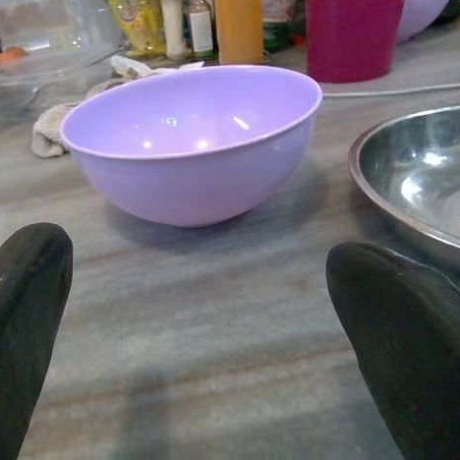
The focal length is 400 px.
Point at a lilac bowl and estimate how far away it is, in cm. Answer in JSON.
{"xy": [193, 143], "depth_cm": 27.3}
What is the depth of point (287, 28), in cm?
53.0
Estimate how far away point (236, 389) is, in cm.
14.5
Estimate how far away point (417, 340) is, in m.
0.068
